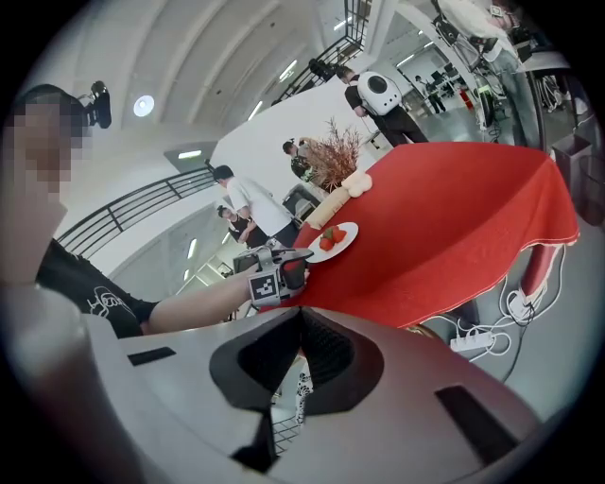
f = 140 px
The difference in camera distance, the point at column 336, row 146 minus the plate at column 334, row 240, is 7 cm.
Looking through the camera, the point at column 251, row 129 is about 278 cm away.
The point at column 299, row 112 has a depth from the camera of 244 cm.
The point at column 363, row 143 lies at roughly 238 cm from the camera.
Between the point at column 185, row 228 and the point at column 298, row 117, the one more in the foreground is the point at column 298, row 117.
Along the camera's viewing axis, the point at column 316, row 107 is 232 cm out.
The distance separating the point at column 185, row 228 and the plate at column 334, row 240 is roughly 403 cm.
